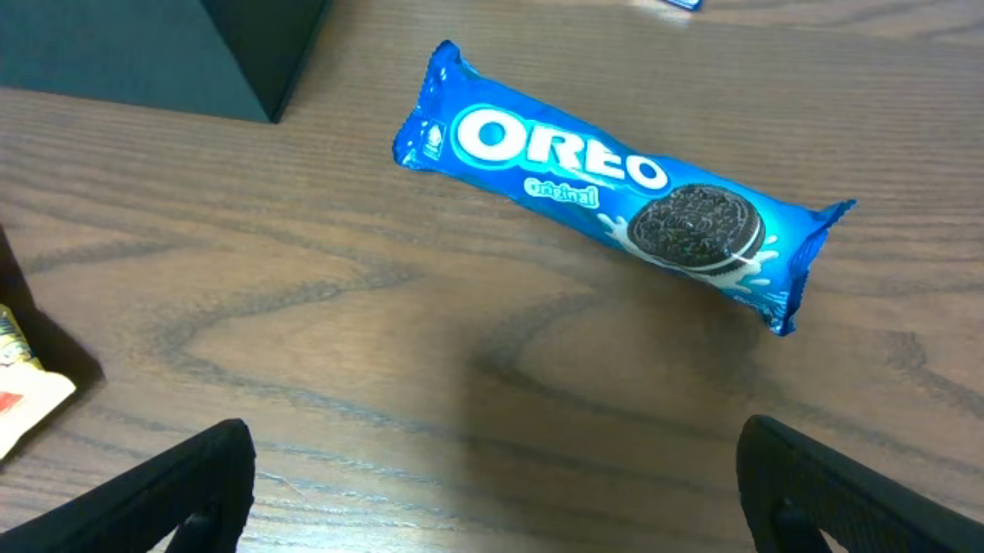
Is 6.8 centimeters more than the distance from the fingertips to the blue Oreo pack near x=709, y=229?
No.
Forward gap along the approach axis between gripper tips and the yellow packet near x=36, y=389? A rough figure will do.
Depth-wise, along the approach, the yellow packet near x=36, y=389 lies in front of the fingers by 8 centimeters.
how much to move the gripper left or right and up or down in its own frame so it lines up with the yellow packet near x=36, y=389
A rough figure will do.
The alignment correction needed for the yellow packet near x=36, y=389 in gripper coordinates is 17 centimeters left and 5 centimeters down.
